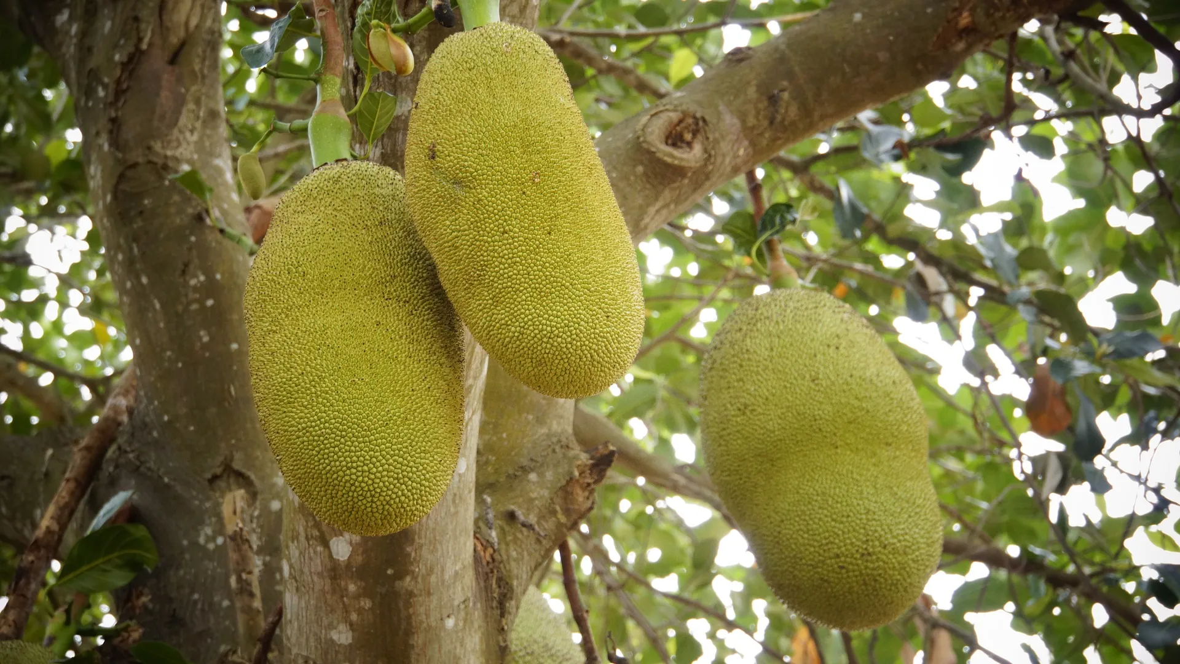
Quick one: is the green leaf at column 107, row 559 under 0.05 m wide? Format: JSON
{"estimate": false}
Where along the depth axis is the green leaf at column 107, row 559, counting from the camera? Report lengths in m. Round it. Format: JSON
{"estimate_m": 1.5}
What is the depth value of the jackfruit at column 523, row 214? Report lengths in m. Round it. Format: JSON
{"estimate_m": 1.1}
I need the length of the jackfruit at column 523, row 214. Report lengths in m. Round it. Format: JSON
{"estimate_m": 0.3}
